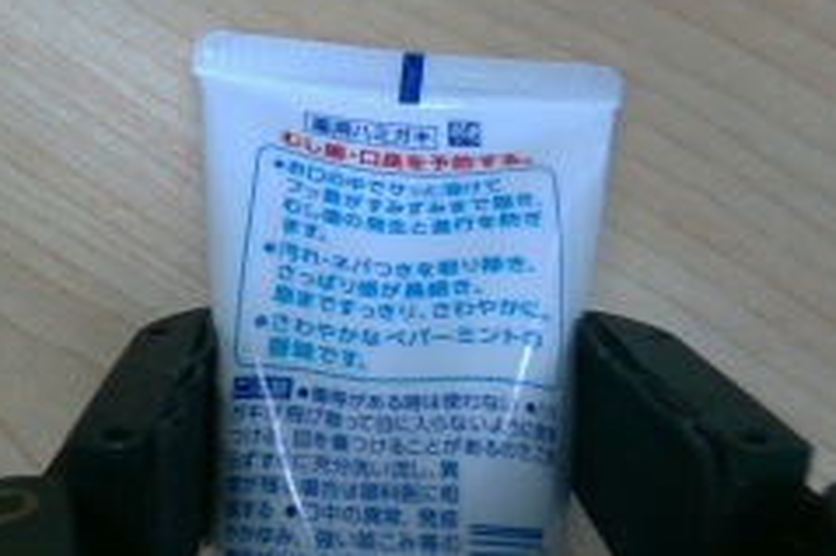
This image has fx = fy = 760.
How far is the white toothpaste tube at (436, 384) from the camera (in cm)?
8.4
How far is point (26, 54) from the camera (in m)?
0.118
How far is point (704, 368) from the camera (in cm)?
7.8
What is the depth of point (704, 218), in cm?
11.5
